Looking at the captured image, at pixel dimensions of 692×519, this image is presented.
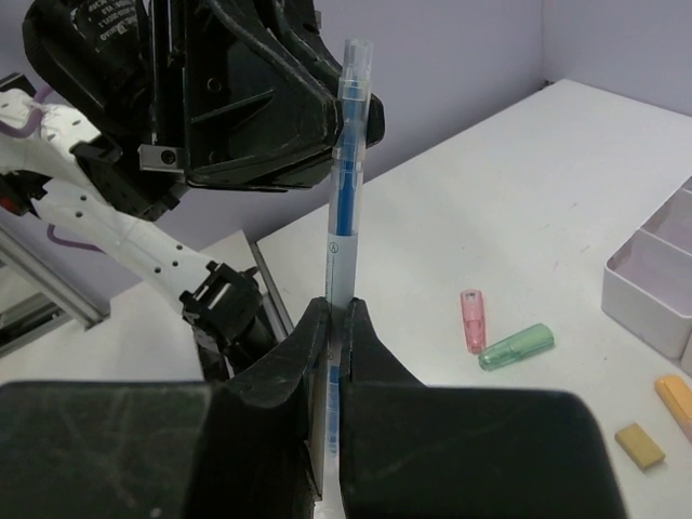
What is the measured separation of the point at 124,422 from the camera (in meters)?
0.032

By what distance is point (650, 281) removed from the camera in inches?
17.45

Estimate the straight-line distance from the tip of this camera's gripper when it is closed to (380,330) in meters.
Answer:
0.407

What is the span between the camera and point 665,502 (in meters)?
0.343

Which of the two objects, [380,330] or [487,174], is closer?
[380,330]

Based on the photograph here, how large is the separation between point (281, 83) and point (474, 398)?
132mm

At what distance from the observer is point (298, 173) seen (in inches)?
6.57

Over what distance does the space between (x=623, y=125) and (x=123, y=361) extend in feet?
2.895

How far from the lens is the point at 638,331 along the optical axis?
438 mm

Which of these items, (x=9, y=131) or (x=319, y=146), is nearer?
(x=319, y=146)

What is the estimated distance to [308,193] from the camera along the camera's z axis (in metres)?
0.815

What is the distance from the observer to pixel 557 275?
1.730 feet

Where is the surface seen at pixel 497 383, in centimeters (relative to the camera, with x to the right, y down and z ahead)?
(15.3, 13.6, 45.4)

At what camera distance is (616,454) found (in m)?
0.375

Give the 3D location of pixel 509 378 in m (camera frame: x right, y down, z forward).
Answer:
(0.166, 0.132, 0.454)

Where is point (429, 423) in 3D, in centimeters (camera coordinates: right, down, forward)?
(0.6, 1.3, 3.2)

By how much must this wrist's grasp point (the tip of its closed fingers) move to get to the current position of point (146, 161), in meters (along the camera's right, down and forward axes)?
(-0.081, -0.059, 0.027)

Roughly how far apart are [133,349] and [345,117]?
66.5 centimetres

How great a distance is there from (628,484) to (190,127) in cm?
43.1

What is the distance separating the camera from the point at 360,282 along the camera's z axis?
62.0cm

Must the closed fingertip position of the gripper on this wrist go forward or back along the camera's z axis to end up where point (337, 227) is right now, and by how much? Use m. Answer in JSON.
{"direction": "back", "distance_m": 0.022}

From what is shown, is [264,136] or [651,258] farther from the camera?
[651,258]

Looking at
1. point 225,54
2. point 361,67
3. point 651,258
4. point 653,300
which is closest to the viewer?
point 361,67

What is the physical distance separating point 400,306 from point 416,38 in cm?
48.3

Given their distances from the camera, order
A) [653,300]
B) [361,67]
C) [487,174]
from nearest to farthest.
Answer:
[361,67] → [653,300] → [487,174]

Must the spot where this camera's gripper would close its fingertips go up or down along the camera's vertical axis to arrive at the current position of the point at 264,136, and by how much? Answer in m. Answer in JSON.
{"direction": "up", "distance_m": 0.062}

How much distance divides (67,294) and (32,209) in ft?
0.986
